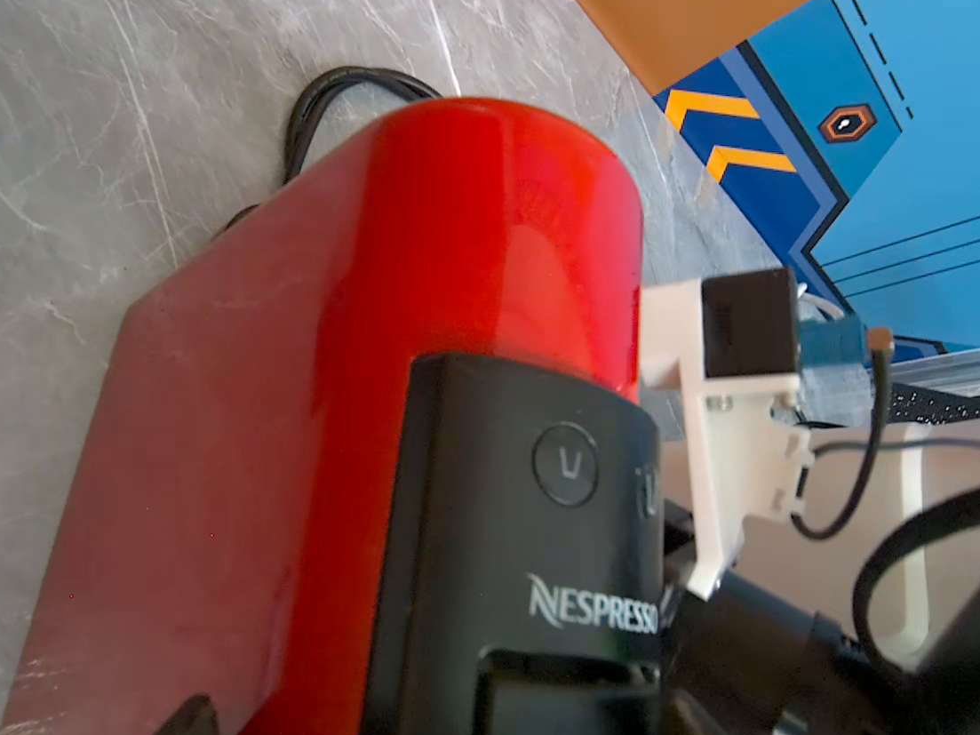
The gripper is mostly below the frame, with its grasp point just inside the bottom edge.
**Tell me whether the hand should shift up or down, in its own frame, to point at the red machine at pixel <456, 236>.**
Up.

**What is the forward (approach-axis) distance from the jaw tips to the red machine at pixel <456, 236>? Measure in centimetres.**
4.3 cm.

